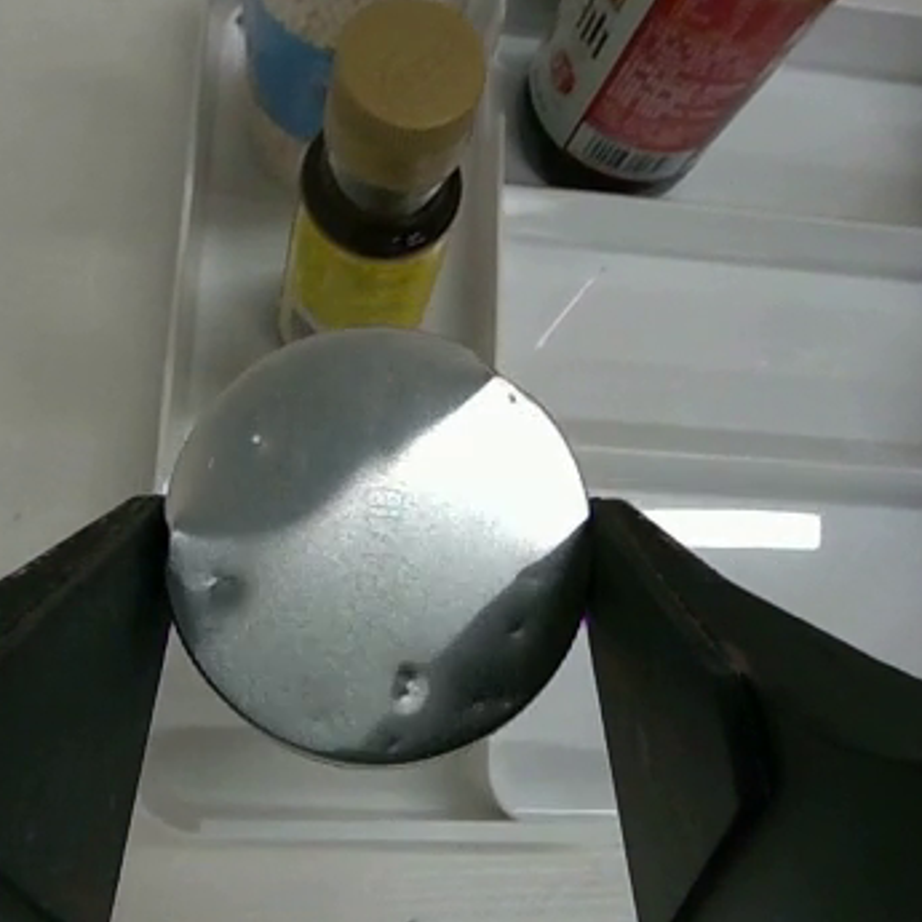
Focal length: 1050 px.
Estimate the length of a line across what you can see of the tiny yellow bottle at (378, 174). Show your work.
Actual span ≈ 3.4 cm
Endpoints: (306, 160), (461, 191)
Span in the image = √((461 − 306)² + (191 − 160)²) = 158 px
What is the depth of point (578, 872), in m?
0.303
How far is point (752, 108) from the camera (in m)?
0.375
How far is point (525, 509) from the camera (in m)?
0.132
